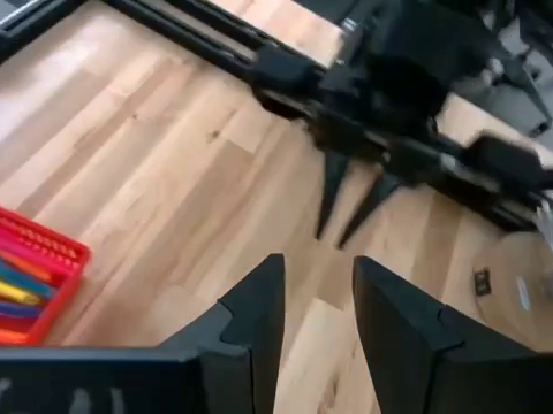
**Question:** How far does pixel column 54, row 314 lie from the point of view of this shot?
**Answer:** 30.4 cm

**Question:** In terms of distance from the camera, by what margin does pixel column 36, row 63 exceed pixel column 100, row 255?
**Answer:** 7.2 cm

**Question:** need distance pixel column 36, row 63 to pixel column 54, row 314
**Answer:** 28.5 cm

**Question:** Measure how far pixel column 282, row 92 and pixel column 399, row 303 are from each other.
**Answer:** 19.2 cm

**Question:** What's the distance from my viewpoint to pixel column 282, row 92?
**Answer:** 24.1 cm

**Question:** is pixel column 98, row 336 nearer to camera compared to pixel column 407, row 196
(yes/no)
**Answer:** Yes

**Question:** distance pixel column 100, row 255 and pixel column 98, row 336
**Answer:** 7.2 cm

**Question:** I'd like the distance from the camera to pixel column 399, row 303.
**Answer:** 7.5 cm

